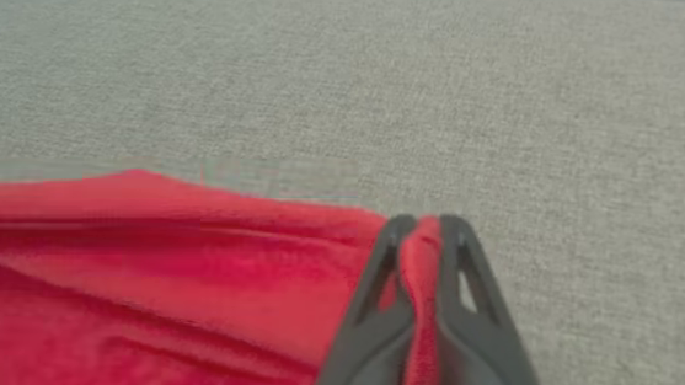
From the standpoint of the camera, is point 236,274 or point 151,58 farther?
point 151,58

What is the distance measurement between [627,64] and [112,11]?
0.228 meters

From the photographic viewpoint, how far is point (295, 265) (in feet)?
0.466

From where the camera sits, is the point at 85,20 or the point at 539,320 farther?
the point at 85,20

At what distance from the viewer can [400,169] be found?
185 millimetres

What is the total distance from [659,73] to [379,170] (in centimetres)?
11.3

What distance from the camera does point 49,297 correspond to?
0.159 m

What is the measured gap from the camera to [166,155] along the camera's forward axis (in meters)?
0.205

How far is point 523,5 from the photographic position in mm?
259

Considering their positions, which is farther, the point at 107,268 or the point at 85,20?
the point at 85,20

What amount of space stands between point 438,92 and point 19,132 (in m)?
0.147

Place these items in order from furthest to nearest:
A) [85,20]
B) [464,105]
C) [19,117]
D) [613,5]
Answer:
[85,20], [613,5], [19,117], [464,105]

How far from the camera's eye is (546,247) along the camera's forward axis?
155 millimetres

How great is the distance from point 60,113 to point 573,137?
0.593ft

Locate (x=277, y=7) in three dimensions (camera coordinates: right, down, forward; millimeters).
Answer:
(-29, -83, 276)

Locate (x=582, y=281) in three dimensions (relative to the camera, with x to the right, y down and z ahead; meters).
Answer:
(0.061, 0.023, 0.146)

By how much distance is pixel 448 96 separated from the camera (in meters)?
0.209

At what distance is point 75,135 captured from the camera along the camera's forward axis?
0.721 ft

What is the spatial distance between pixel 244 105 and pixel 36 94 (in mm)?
84

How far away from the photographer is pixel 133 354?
0.479 ft

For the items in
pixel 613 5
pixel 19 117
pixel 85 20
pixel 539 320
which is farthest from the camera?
pixel 85 20

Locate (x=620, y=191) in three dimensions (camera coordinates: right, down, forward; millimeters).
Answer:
(81, -1, 165)

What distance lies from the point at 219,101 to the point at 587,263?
14.0 centimetres
